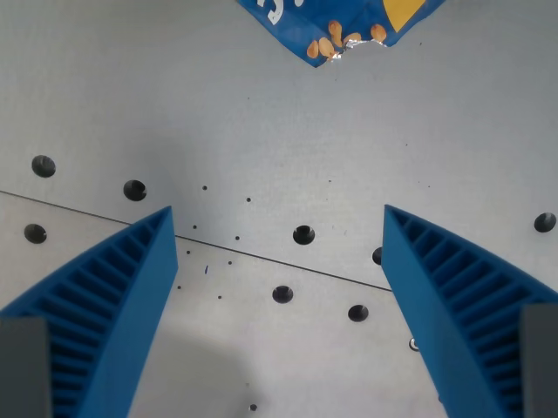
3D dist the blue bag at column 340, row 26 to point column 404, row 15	40 mm
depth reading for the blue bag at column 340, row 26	337 mm
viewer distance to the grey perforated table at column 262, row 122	395 mm
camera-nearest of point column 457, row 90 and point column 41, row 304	point column 41, row 304
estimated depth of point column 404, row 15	330 mm
